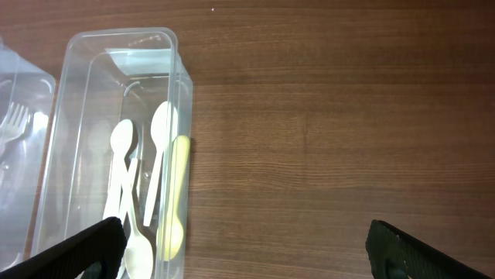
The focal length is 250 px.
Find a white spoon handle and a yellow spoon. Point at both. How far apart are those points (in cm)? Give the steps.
White spoon handle: pixel (155, 173), depth ≈ 34.6 cm
Yellow spoon: pixel (174, 229), depth ≈ 31.6 cm
Offset across the image ≈ 7.5 cm
Depth offset = 34.6 - 31.6 = 3.0 cm
Straight-line distance = √(offset across the image² + depth offset²) = √(7.5² + 3.0²) = 8.1 cm
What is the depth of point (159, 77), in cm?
37.8
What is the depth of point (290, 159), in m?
0.337
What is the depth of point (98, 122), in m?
0.354
